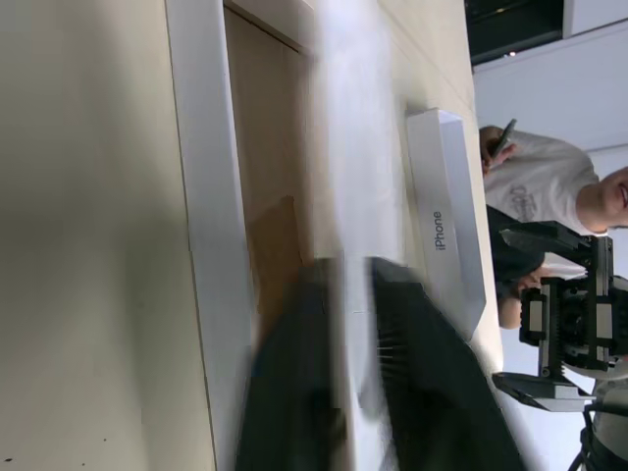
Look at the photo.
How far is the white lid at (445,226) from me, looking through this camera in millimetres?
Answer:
315
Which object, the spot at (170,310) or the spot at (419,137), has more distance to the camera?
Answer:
spot at (419,137)
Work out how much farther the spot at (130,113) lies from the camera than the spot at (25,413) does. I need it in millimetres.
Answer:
25
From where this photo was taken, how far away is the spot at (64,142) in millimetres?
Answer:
91
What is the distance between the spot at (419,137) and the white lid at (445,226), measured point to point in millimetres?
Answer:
75
